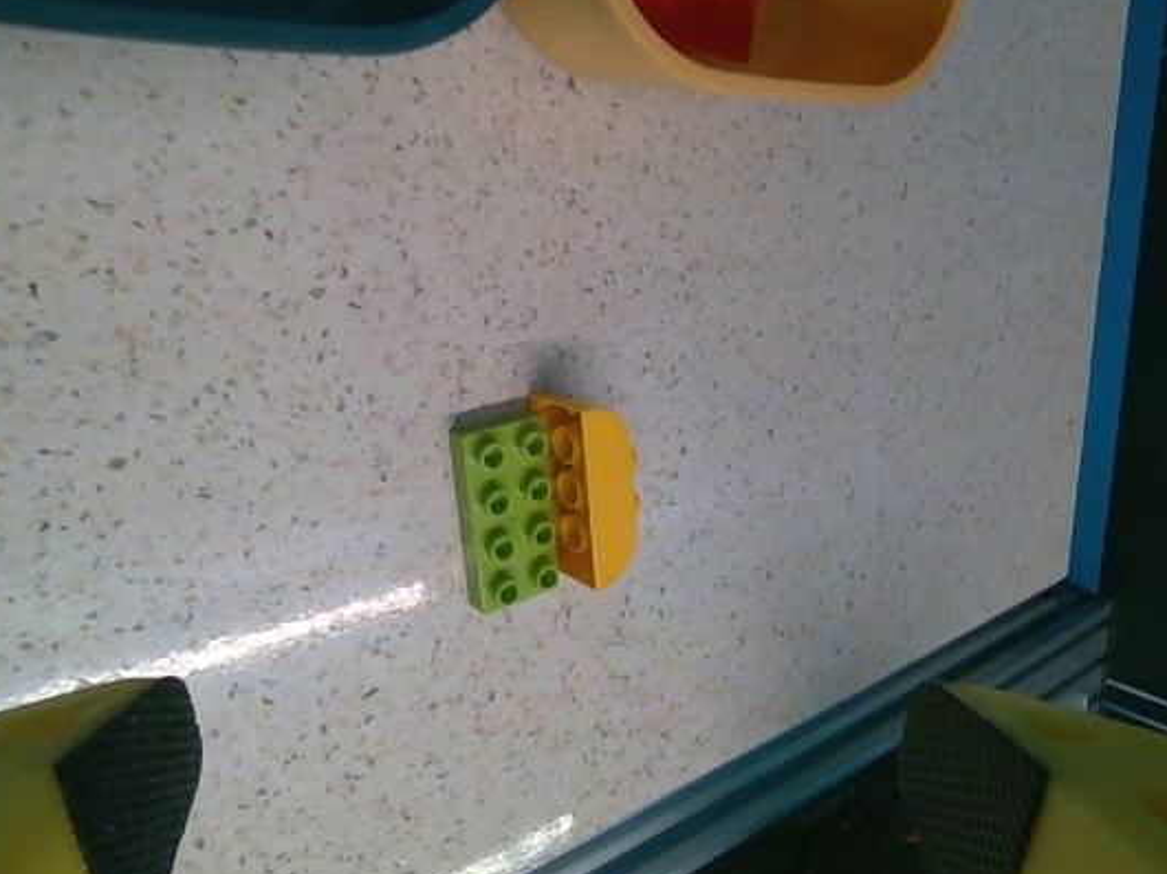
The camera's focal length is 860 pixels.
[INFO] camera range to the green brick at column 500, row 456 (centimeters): 28
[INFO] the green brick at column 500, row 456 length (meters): 0.06
